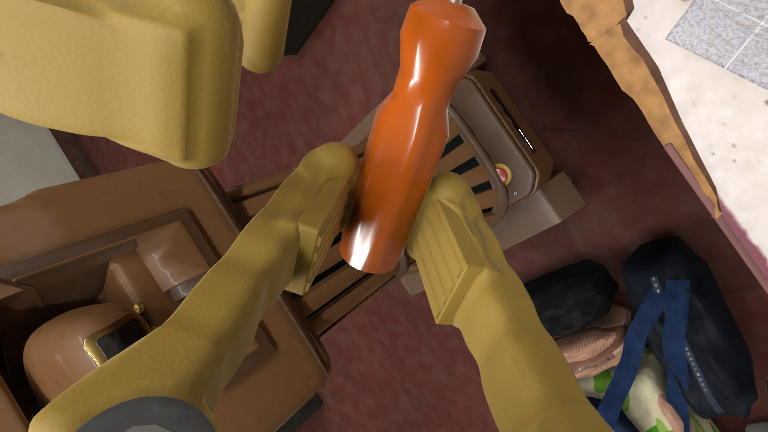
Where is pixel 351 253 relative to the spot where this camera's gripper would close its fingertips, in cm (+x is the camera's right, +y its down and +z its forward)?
(-1.0, 1.7, -0.5)

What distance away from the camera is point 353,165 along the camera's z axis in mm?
119

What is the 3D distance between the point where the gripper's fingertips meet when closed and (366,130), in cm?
97.9

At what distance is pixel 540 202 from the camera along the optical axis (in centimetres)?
90.1

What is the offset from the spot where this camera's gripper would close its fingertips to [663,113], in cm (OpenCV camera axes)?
(14.2, -4.6, 8.1)

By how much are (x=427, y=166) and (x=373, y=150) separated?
15 millimetres

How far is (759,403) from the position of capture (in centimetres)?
90.6

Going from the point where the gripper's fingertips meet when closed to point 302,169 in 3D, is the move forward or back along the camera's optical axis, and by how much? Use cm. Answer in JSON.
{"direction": "back", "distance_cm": 2.1}

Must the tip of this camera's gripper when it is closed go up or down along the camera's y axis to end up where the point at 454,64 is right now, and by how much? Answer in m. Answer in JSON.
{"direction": "up", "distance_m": 0.029}

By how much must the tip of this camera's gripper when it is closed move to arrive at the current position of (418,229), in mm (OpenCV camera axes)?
(10, 10, -5)

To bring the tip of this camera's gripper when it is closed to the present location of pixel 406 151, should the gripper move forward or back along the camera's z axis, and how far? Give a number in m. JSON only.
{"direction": "back", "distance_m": 0.027}

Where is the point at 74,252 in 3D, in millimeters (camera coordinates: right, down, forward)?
(-282, 33, 389)

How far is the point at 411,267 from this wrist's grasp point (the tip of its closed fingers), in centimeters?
87.3

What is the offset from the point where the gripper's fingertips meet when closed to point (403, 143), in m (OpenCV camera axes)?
(0.005, -0.013, -0.027)

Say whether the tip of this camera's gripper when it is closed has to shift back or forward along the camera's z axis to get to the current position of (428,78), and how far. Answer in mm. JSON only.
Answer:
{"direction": "back", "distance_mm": 34}

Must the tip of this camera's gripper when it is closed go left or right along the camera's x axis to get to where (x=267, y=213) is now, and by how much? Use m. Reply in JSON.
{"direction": "left", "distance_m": 0.027}

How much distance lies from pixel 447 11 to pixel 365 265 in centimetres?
7.3

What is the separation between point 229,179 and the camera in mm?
1717

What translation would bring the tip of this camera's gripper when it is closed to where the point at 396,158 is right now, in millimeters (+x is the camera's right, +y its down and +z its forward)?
(3, -9, -24)
